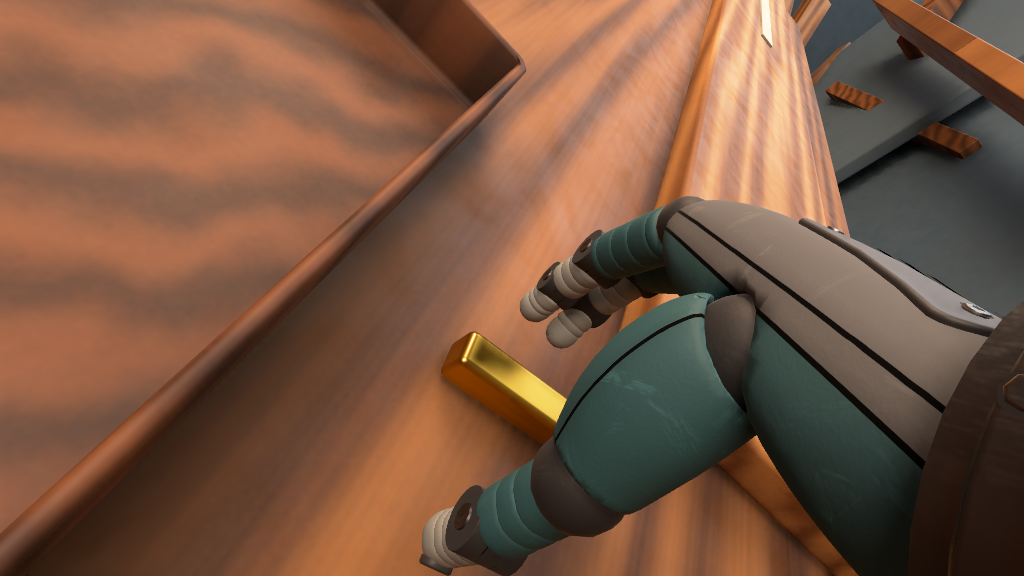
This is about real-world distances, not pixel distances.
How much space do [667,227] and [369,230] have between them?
0.10m

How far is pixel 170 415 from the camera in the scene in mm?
93

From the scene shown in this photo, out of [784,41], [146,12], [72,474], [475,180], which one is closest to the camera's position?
[72,474]

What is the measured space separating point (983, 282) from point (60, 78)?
142.8cm

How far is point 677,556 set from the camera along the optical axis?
8.51 inches

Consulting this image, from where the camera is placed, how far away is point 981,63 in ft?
3.58

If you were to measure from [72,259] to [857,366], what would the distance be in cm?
16.1

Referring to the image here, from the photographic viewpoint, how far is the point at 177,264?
0.14m

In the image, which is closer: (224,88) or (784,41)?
(224,88)

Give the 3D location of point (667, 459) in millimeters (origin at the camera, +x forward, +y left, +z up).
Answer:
(77, -24, -26)

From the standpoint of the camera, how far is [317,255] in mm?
125

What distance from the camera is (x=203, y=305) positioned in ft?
0.45

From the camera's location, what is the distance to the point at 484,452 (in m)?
0.18

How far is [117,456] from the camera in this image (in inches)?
3.34

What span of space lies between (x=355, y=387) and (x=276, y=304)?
0.175ft

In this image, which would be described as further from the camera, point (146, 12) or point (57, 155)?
point (146, 12)

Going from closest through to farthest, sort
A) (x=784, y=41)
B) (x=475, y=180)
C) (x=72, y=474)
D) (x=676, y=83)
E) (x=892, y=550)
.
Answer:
1. (x=892, y=550)
2. (x=72, y=474)
3. (x=475, y=180)
4. (x=676, y=83)
5. (x=784, y=41)

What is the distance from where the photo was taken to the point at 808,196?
0.52 metres

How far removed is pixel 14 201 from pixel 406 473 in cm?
12.2

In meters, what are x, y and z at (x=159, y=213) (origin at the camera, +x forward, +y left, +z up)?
(0.141, 0.098, 0.021)

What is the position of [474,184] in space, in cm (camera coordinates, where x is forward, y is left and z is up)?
(23.9, 1.8, 4.9)

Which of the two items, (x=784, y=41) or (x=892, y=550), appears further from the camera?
(x=784, y=41)

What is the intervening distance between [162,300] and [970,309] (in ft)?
0.53
